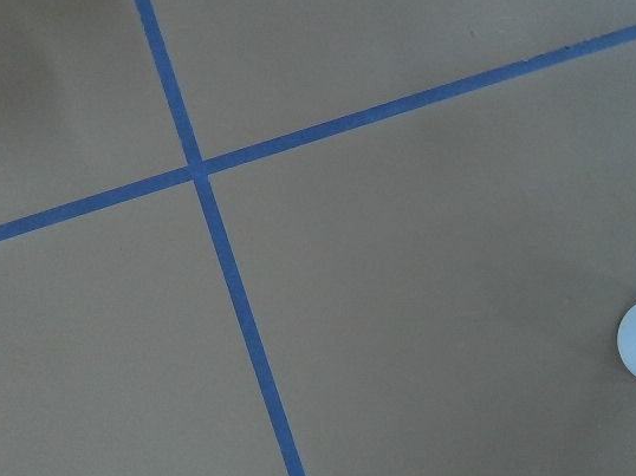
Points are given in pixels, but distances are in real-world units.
- Let me check the distance from the point at (437,147) to the point at (157,46). Round it.
- Straight-line distance, the point at (437,147) to the point at (157,46): 0.20 meters.
- Compute the norm of the vector from the point at (558,284) to the point at (102,160). Round it.
- In the real scene, the point at (558,284) and the point at (102,160) are separated by 0.31 meters, point to point.
- So is the point at (102,160) further from the camera than 0.8 meters, would you say? True or false?
- false
- Could you estimate how far the point at (157,46) is from the camera? Round it.
- The camera depth at the point at (157,46) is 0.37 meters.
- How much distance separates the camera from the point at (246,395)? Round it.
- The estimated depth of the point at (246,395) from the camera is 0.35 meters.
